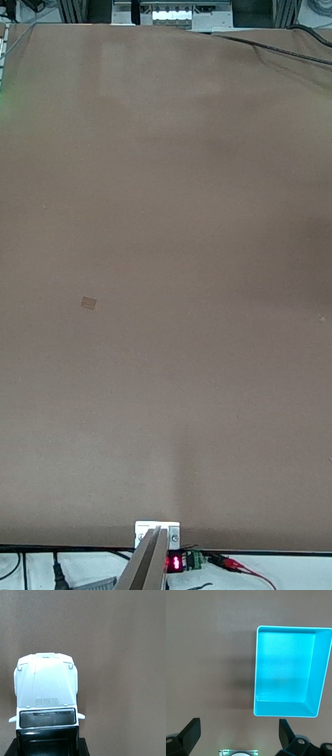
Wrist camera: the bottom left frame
The spot at (153,663) and the spot at (48,744): which one is nearer to the camera?
The spot at (48,744)
Tell me how far it is between the spot at (10,635) and the white jeep toy @ (45,687).
6.4 centimetres
What is the distance between the camera and the white jeep toy @ (45,687)?
12.8 centimetres
Estimate the true distance between the spot at (149,645) and the spot at (123,673).
3.8 centimetres
Which one is deeper in the image, the spot at (149,645) or the spot at (10,635)?
The spot at (149,645)
